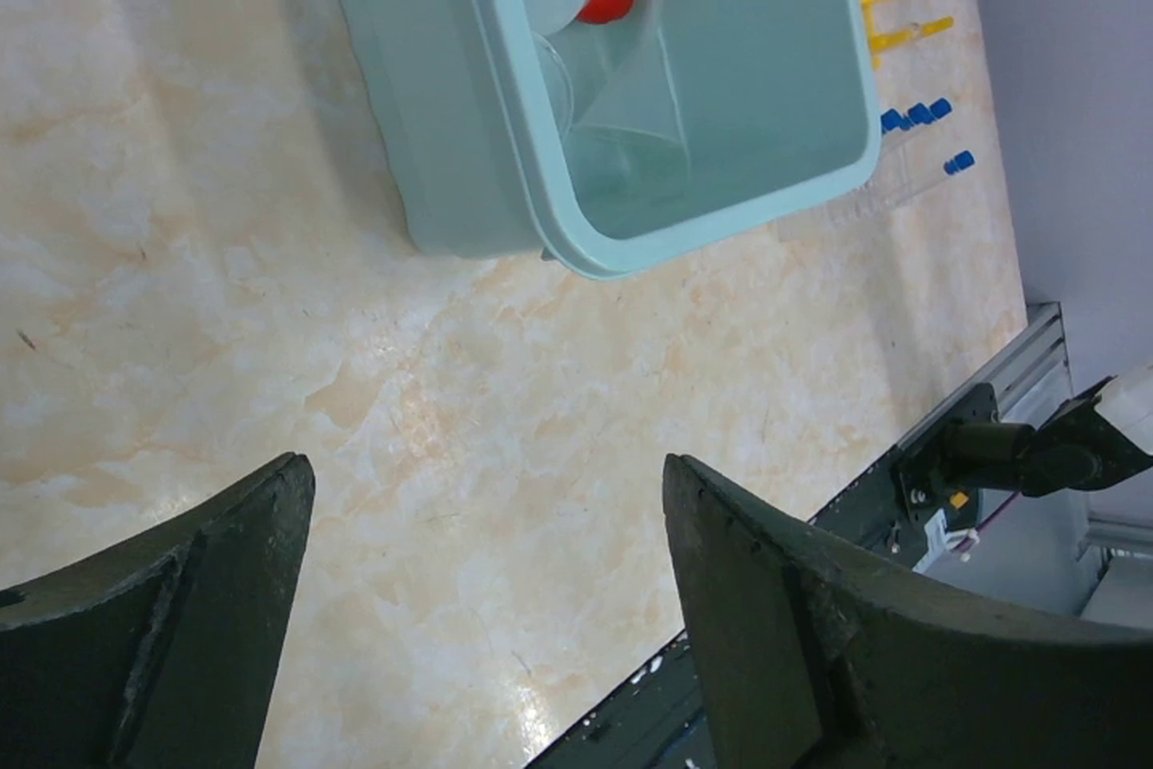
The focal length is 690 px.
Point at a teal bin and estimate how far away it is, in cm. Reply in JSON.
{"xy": [607, 143], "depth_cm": 42.5}
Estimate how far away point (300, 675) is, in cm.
32.9
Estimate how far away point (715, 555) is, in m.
0.115
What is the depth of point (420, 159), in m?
0.315
